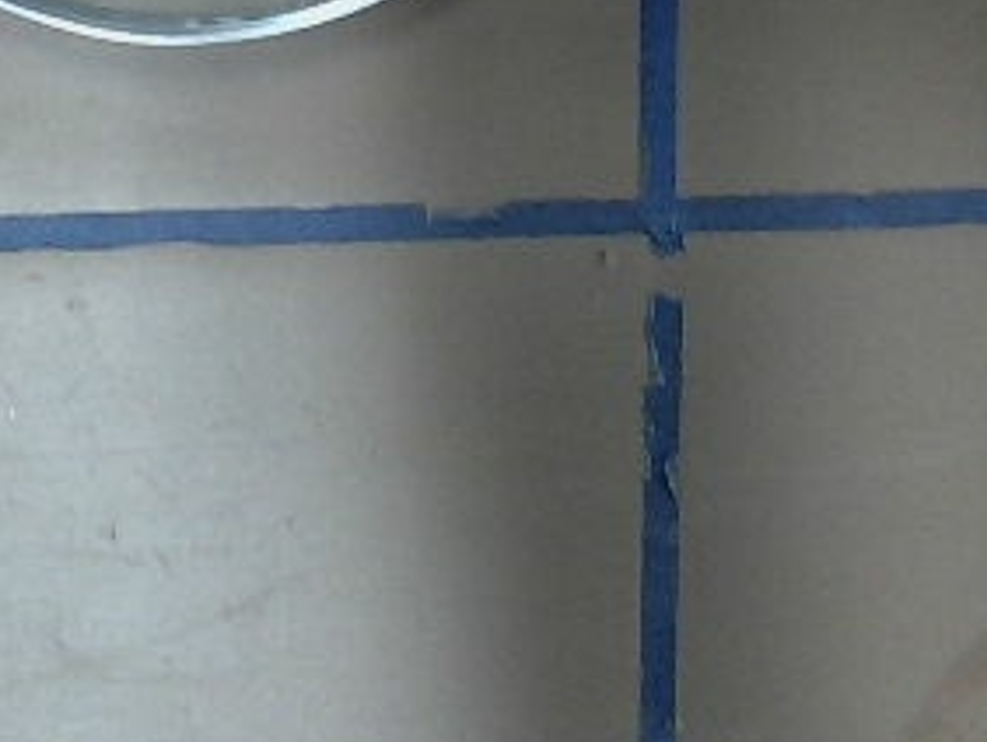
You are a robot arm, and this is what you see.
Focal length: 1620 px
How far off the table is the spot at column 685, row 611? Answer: Its height is 0.0 centimetres.
